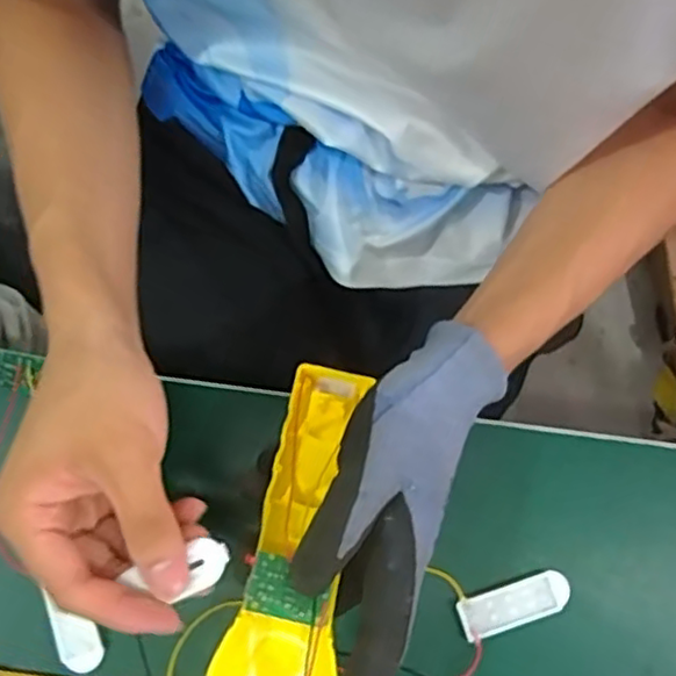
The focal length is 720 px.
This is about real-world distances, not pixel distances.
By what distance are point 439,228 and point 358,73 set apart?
12.7cm

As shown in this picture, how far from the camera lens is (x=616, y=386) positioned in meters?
1.174

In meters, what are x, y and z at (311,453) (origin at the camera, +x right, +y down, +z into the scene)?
(-0.013, 0.057, 0.357)

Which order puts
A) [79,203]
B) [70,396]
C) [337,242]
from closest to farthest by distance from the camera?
[70,396], [79,203], [337,242]

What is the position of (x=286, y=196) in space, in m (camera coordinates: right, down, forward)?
(-0.034, -0.094, 0.480)

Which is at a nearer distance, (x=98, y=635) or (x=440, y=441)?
(x=440, y=441)

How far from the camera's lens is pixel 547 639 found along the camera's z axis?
1.227 feet

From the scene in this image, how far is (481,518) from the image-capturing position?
1.276 feet

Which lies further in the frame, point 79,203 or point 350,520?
point 79,203

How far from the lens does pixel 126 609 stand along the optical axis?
278 millimetres

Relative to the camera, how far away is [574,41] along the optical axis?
325 millimetres

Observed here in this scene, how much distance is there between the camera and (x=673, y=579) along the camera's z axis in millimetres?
383

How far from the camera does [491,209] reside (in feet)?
1.633

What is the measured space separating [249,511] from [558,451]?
171 mm

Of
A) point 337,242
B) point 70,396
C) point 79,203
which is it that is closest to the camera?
point 70,396

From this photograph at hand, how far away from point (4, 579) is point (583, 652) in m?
0.302

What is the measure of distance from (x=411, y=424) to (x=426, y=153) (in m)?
0.198

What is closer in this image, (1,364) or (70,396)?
(70,396)

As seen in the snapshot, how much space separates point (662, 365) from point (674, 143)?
84.8 cm

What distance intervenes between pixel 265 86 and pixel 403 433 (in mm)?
240

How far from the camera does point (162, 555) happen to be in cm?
28.6

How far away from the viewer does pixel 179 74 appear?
0.500m

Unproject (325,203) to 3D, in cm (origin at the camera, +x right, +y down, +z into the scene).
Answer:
(-0.8, -8.6, 46.4)
